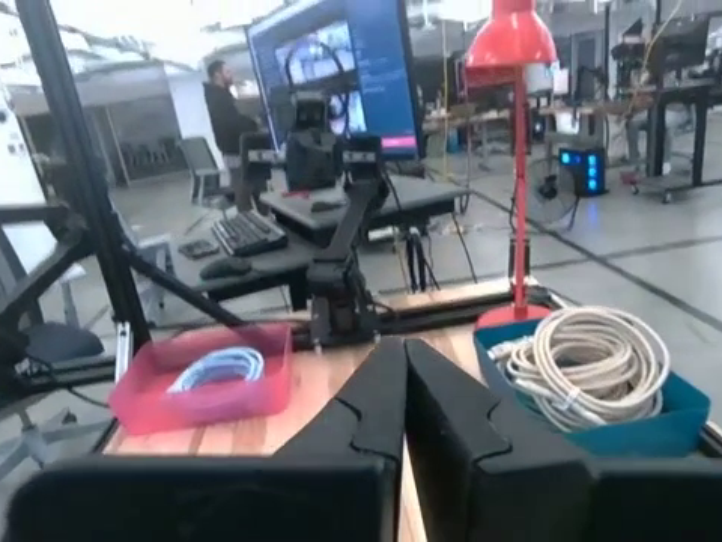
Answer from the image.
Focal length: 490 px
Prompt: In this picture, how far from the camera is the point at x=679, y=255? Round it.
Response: about 344 centimeters

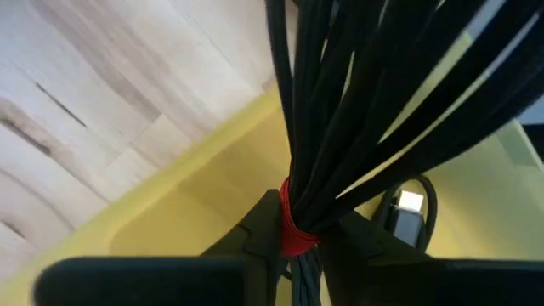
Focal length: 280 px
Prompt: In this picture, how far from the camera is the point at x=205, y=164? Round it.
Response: about 15 centimeters

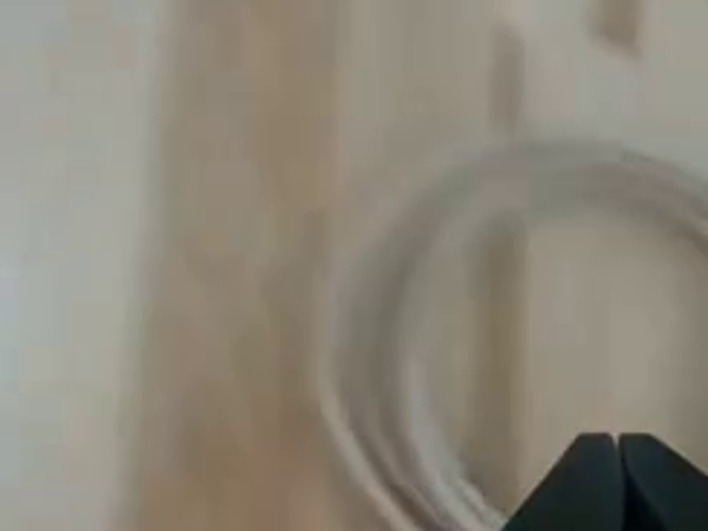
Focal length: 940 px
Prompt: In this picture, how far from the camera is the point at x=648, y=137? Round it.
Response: about 28 centimeters

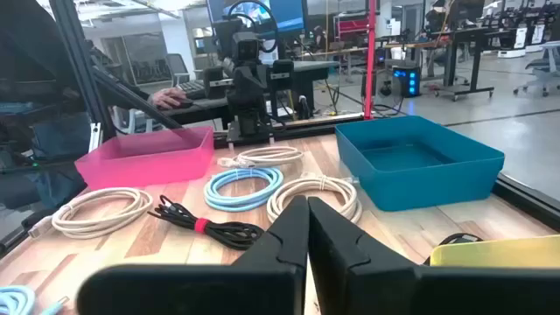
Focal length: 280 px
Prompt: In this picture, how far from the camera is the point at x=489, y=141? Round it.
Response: about 293 centimeters

